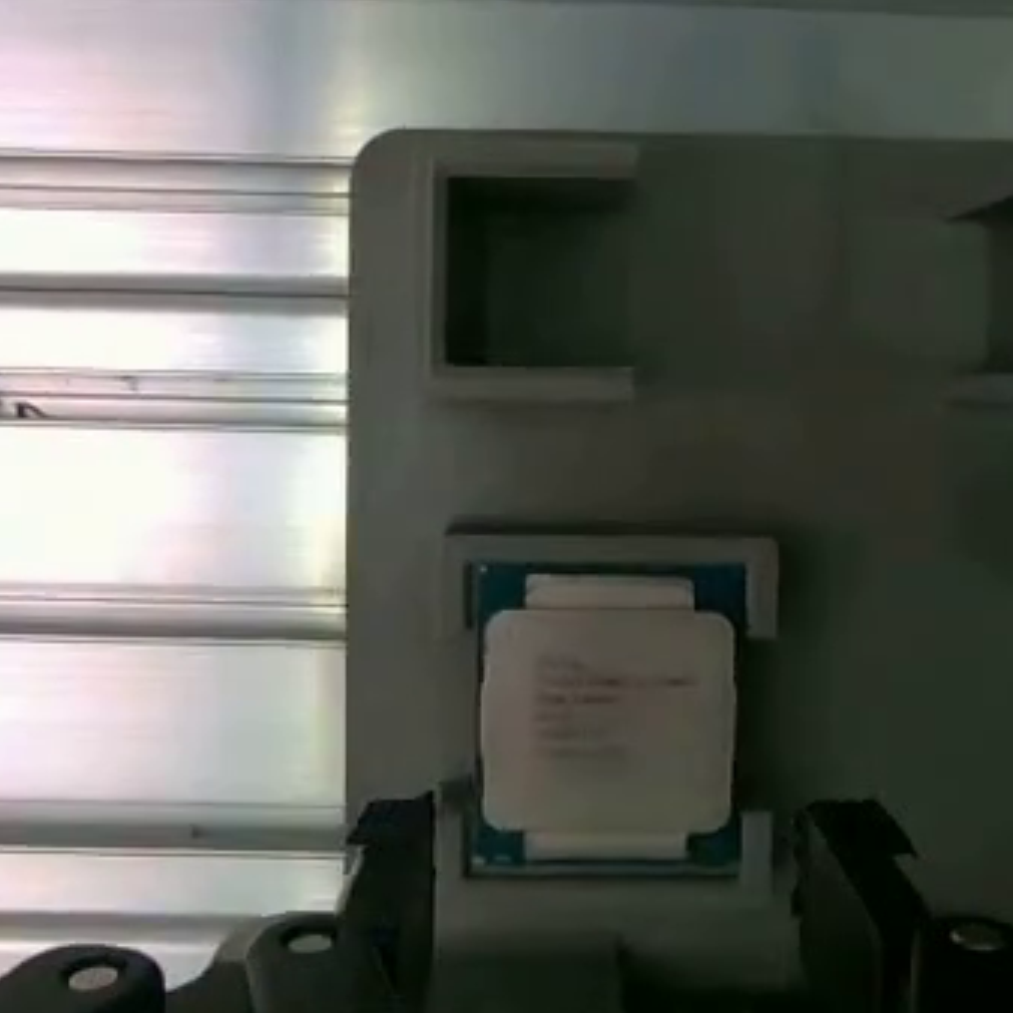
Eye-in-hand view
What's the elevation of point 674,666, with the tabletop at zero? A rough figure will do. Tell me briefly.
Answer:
Its height is 2 cm.
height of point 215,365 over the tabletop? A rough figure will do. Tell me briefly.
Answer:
Its height is 0 cm.
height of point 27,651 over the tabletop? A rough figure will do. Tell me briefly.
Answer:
It's 0 cm up.
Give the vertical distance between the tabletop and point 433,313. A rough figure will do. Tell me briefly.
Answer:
It's 4 cm up.
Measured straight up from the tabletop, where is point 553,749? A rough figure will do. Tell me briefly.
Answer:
Its height is 2 cm.
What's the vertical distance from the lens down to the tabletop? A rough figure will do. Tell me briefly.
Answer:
The camera is at 22 cm.
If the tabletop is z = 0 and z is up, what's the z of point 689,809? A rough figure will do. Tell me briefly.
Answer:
It's 2 cm up.
